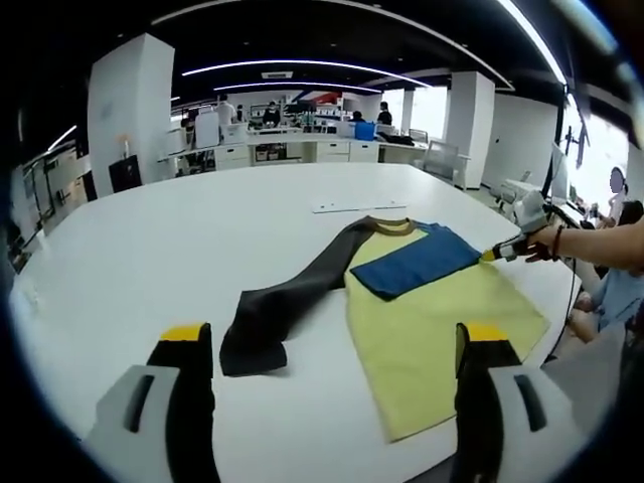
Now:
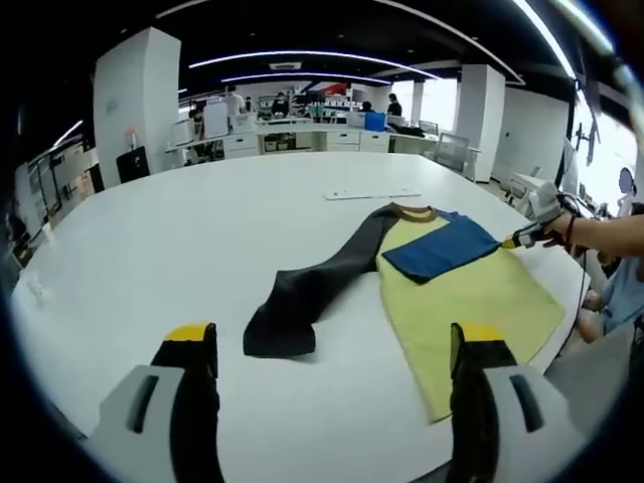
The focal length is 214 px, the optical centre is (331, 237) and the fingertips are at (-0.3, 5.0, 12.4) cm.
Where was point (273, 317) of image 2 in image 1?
[240, 338]
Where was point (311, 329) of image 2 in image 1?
[281, 346]
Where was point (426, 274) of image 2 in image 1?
[394, 290]
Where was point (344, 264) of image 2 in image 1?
[310, 282]
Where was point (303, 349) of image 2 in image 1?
[276, 365]
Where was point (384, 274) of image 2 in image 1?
[351, 291]
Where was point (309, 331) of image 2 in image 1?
[280, 348]
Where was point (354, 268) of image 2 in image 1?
[321, 285]
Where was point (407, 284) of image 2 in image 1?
[373, 301]
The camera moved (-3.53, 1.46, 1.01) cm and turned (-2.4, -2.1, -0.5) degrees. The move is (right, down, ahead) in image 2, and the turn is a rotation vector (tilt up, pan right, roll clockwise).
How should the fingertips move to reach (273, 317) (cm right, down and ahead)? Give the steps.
Match in image 1: (240, 338)
Lens distortion: too large to triangulate
Depth by eye ≈ 23.5 cm
Right of the camera ≈ -7.0 cm
Down from the camera ≈ 9.5 cm
Offset = (right, down, depth) − fingertips = (-7.0, 9.5, 23.5) − (-0.3, 5.0, 12.4) = (-6.7, 4.5, 11.1) cm
Between the fingers? no
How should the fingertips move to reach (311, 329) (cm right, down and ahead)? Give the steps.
Match in image 1: (281, 346)
Lens distortion: too large to triangulate
Depth by eye ≈ 23.7 cm
Right of the camera ≈ -2.4 cm
Down from the camera ≈ 11.0 cm
Offset = (right, down, depth) − fingertips = (-2.4, 11.0, 23.7) − (-0.3, 5.0, 12.4) = (-2.1, 6.0, 11.3) cm
Between the fingers? no
